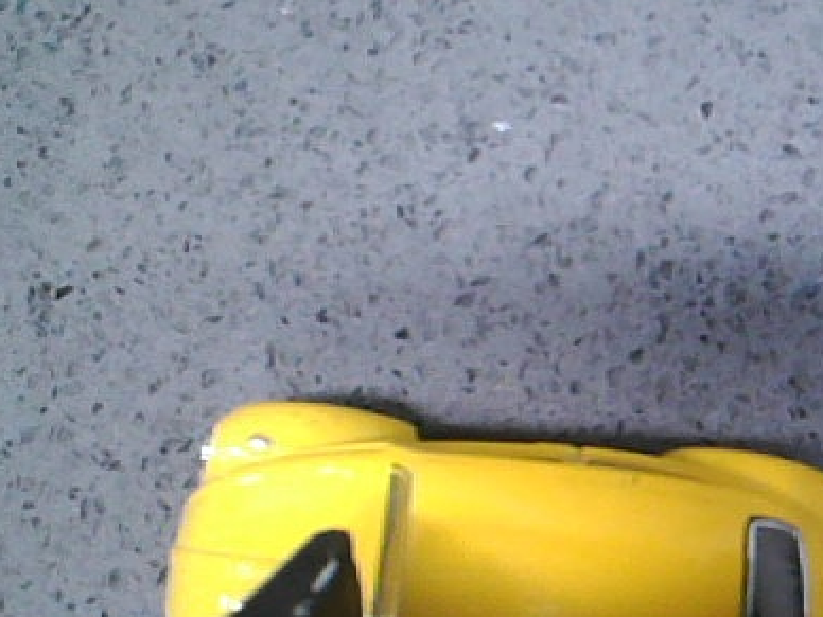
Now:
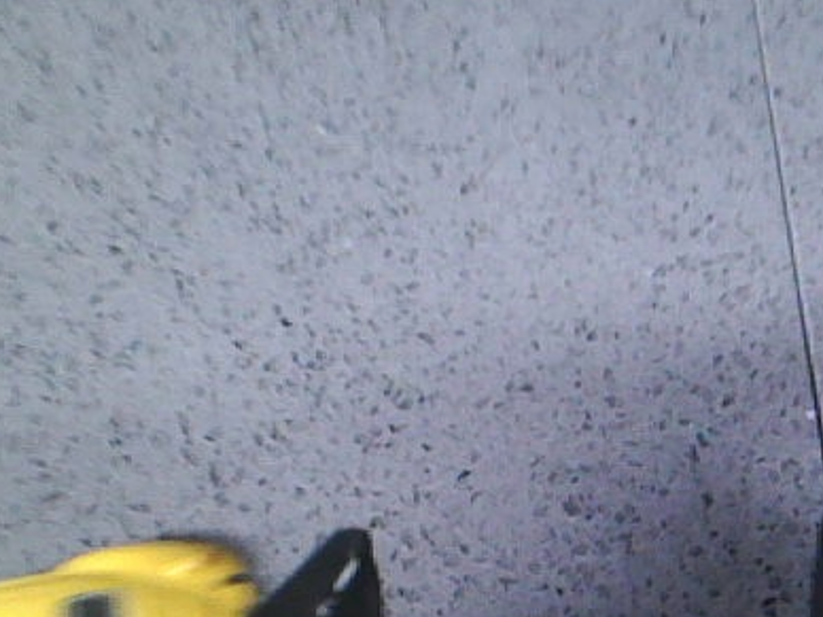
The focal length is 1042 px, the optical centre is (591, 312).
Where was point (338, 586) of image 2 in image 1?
on the gripper
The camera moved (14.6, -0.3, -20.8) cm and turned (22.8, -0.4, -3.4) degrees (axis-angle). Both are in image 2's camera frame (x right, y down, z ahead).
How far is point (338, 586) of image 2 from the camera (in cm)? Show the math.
Same point in image 1: it moves with the camera, so can't triangulate
Depth by eye ≈ 9.7 cm
